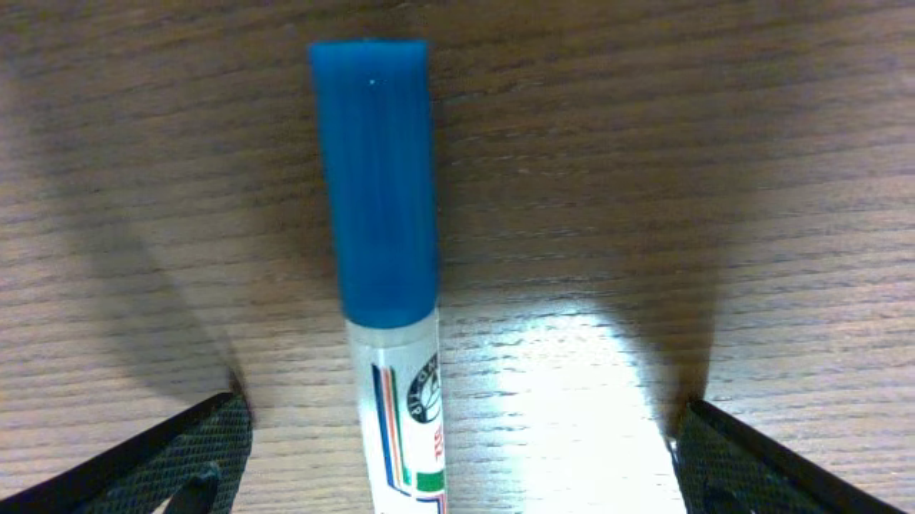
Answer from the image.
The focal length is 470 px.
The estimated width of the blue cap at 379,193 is 14 mm.
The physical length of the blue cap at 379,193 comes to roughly 37 mm.
